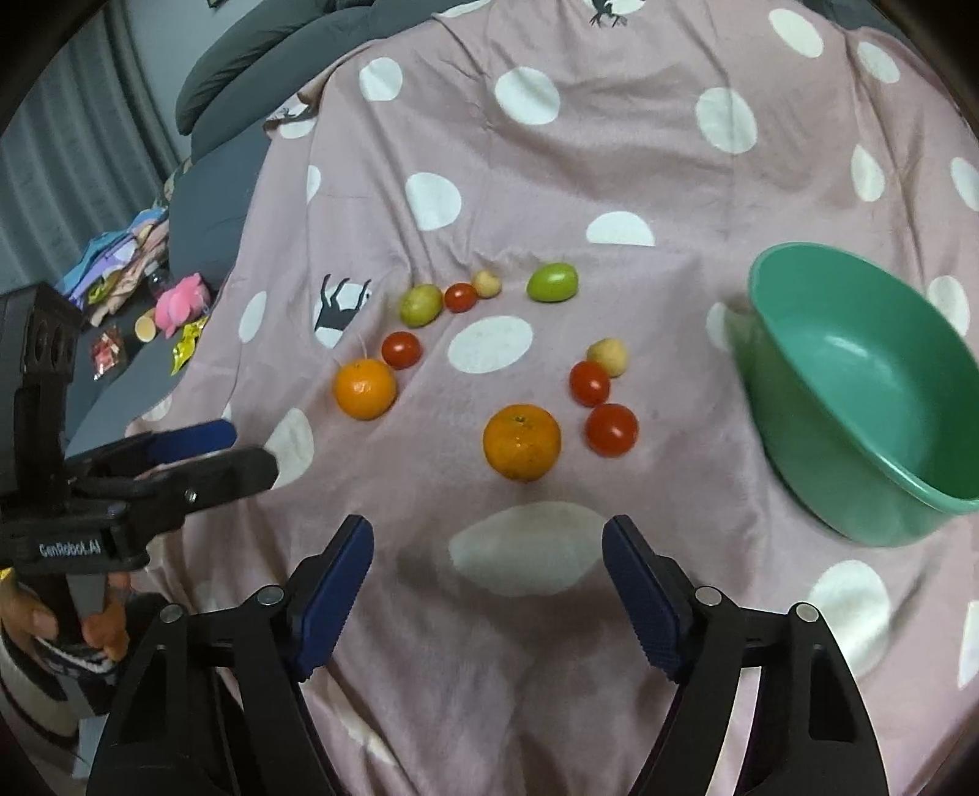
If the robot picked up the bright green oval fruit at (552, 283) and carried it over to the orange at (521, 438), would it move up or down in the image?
down
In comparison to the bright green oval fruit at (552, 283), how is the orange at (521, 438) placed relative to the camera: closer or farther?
closer
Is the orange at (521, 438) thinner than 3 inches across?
yes
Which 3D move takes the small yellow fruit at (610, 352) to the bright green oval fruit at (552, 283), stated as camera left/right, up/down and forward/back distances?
0.9 inches left / 2.8 inches up / 2.8 inches forward
